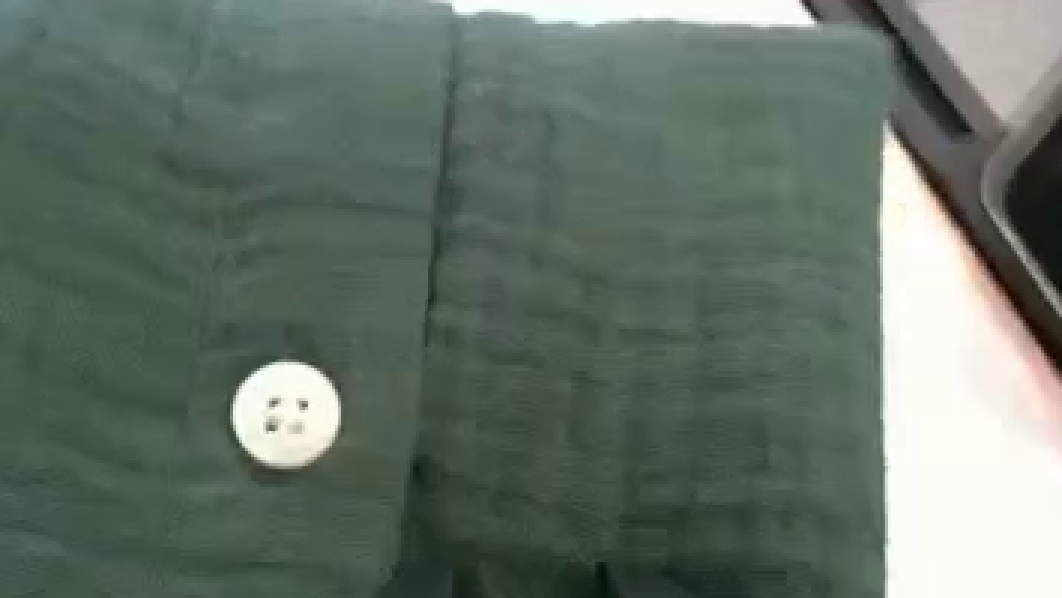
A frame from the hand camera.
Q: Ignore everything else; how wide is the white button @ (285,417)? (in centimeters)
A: around 1.5 centimetres
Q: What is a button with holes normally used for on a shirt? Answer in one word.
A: Fastening
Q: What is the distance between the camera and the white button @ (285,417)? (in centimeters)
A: around 12.9 centimetres
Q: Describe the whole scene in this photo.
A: A piece of crinkled dark green fabric fills most of the view, with a round white four-holed button lying on its left part. The fabric rests on a white surface, and part of a dark grey and black object shows in the upper right corner.
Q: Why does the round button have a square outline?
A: It doesn't; the button's outline is circular.
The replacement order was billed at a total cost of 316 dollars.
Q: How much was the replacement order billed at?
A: 316 dollars
